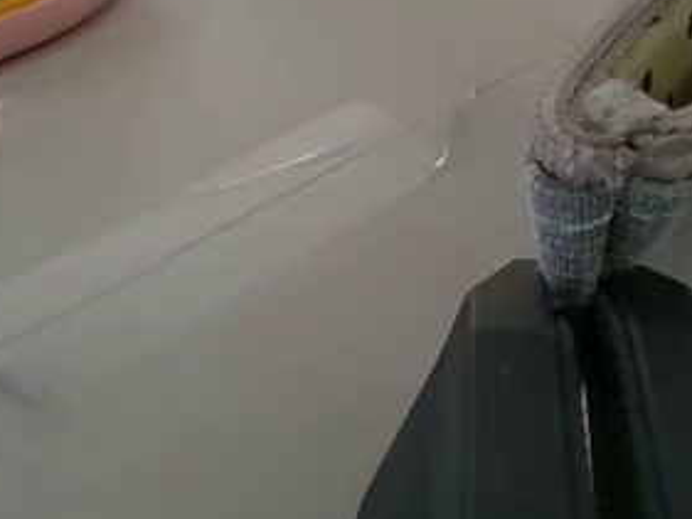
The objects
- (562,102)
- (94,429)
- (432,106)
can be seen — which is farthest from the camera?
(432,106)

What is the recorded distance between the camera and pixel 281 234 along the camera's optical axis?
282 mm

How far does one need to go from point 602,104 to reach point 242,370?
16.9 centimetres

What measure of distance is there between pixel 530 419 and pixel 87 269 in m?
0.235

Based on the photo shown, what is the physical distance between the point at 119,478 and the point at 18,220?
121mm

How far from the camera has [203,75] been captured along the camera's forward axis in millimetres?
370

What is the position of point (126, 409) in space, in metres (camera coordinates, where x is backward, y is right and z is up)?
(-0.238, -0.051, -0.035)

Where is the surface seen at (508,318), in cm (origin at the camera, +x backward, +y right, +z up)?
(-8.0, 1.4, -0.5)

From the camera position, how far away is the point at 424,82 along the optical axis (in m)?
0.337

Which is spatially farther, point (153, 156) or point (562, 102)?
point (153, 156)

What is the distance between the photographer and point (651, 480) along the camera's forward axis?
0.207 ft

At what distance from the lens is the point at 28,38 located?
15.87 inches

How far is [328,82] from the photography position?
1.146 ft

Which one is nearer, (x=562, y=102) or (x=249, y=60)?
(x=562, y=102)

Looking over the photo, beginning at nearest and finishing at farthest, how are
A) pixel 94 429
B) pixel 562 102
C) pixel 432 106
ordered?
pixel 562 102, pixel 94 429, pixel 432 106

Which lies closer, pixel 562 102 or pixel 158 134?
pixel 562 102

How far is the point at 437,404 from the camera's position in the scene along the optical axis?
0.072 metres

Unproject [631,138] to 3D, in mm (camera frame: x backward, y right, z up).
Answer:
(-79, 24, 10)

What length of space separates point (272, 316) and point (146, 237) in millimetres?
59

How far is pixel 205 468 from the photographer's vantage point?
21.7 centimetres

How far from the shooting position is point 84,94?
371mm

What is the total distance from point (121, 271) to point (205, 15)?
6.65 inches

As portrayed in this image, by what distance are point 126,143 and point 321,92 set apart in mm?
68
